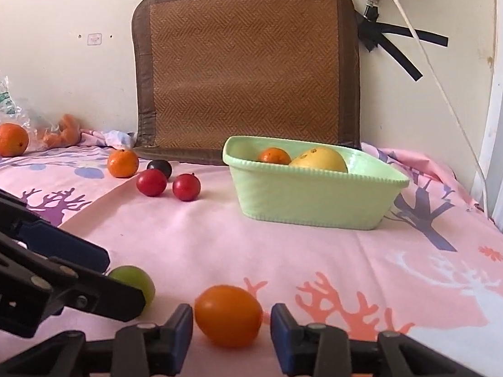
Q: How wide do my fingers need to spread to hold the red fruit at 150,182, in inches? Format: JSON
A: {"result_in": 1.2}
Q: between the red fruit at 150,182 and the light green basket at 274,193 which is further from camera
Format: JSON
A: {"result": "red fruit"}
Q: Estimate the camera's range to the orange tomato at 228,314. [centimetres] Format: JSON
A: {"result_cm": 14.1}
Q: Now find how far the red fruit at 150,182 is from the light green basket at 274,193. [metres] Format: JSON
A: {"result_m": 0.131}
